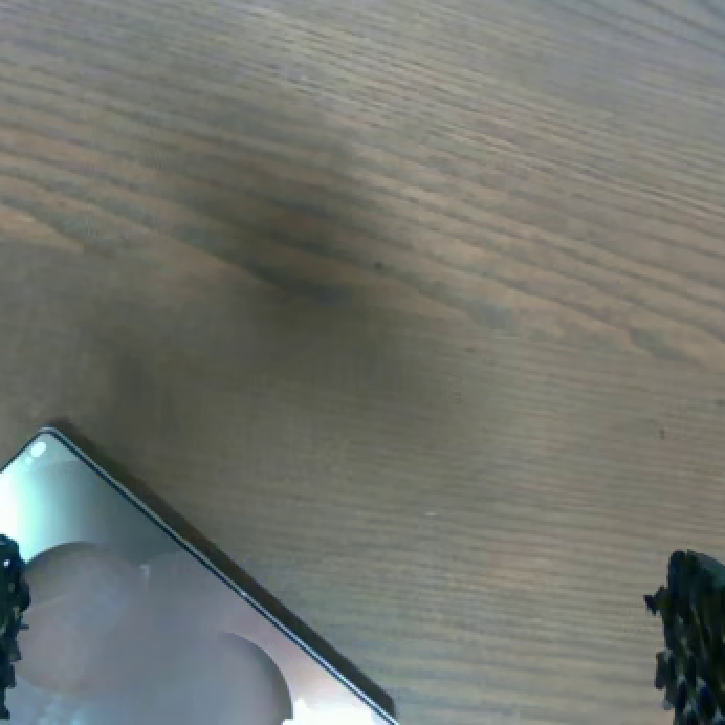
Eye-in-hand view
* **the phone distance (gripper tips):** 16 cm
